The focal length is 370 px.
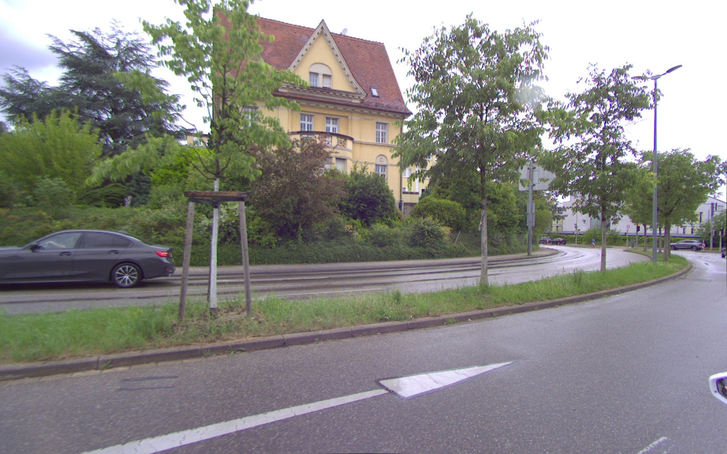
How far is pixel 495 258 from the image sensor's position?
23556 mm

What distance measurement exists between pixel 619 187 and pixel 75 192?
22368 millimetres

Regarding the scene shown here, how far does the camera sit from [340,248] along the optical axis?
59.3 ft

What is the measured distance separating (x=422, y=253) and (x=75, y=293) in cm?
1654

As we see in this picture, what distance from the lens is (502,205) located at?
3051 centimetres

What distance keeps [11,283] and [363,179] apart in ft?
53.0

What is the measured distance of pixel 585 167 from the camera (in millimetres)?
11347

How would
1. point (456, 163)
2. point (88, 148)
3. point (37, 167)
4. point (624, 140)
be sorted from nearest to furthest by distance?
point (456, 163)
point (624, 140)
point (37, 167)
point (88, 148)

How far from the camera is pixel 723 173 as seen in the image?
18.0 meters

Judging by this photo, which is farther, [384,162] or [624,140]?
[384,162]

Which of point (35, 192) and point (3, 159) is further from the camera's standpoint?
point (3, 159)

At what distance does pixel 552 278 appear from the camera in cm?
1002

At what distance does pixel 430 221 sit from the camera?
2238cm

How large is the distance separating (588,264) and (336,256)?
10.3 m

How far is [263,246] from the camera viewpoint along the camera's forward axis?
16.1 metres

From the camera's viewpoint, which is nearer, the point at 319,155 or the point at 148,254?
the point at 148,254

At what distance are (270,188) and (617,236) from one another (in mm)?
77749

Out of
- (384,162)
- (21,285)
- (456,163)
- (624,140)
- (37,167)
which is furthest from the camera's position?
(384,162)

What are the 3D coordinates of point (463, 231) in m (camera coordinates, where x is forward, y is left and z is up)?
(29.49, -7.69, -0.14)

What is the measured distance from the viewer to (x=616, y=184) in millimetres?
11341

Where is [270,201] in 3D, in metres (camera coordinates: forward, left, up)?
(16.63, 4.28, 1.24)

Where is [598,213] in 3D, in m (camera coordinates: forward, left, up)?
(12.22, -7.62, 0.50)

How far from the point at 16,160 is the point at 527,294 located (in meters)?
20.5
